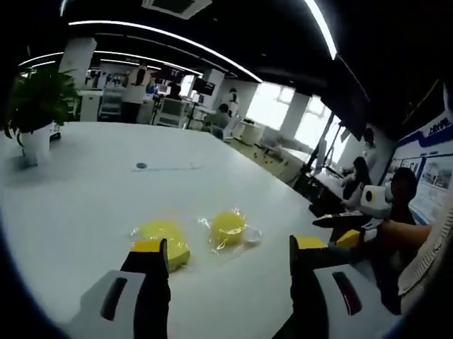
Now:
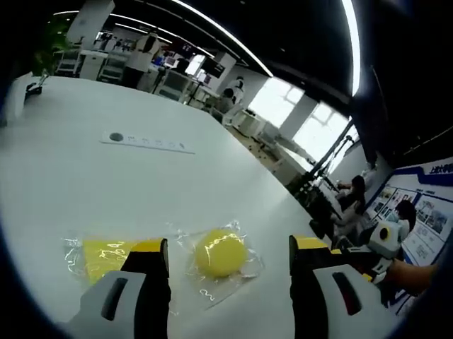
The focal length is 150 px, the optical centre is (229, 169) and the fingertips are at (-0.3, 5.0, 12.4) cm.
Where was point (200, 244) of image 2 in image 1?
[214, 224]
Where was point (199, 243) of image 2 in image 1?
[213, 223]
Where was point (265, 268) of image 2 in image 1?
[266, 239]
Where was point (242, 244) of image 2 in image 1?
[244, 221]
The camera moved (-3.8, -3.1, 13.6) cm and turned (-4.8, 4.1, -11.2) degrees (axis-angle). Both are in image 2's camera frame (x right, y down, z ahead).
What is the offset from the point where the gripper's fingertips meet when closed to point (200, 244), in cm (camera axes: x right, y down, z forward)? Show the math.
In image 1: (214, 224)
Lens distortion: too large to triangulate
Estimated depth ≈ 19.9 cm
Right of the camera ≈ -4.2 cm
Down from the camera ≈ 11.0 cm
Offset = (right, down, depth) - fingertips = (-4.2, 11.0, 19.9) - (-0.3, 5.0, 12.4) = (-3.9, 6.0, 7.5) cm
Between the fingers? no
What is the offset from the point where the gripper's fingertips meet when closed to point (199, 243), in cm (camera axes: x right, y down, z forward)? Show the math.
In image 1: (213, 223)
Lens distortion: too large to triangulate
Estimated depth ≈ 20.2 cm
Right of the camera ≈ -4.4 cm
Down from the camera ≈ 11.0 cm
Offset = (right, down, depth) - fingertips = (-4.4, 11.0, 20.2) - (-0.3, 5.0, 12.4) = (-4.1, 6.0, 7.8) cm
Between the fingers? no
